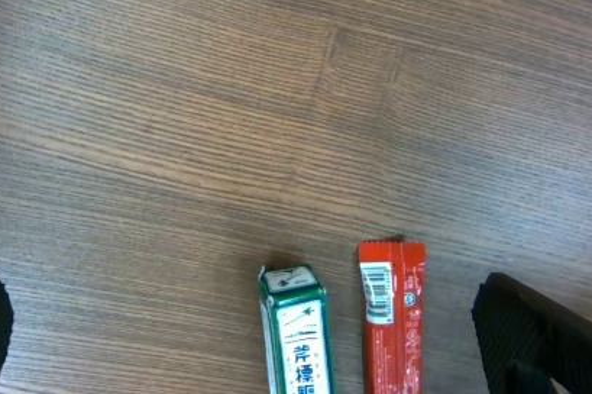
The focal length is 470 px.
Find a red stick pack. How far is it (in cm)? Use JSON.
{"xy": [391, 258], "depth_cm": 24.7}
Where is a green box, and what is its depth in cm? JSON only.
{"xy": [294, 297], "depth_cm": 22.2}
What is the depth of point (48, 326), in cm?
23.9
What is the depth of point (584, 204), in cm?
26.3
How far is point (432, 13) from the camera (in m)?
0.242
